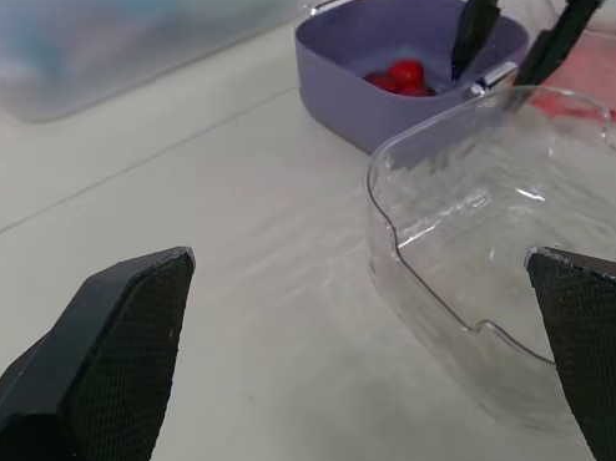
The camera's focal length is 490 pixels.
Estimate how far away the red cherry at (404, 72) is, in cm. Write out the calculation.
True size ~ 2.8 cm
Edge pixels: (388, 72), (424, 72)
Size in pixels = 424 - 388 = 36 px
Distance = focal length * true size / size in pixels = 490 * 2.8 / 36 = 38.1 cm
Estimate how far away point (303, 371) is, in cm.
24.2
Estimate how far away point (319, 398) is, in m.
0.233
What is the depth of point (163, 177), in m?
0.350
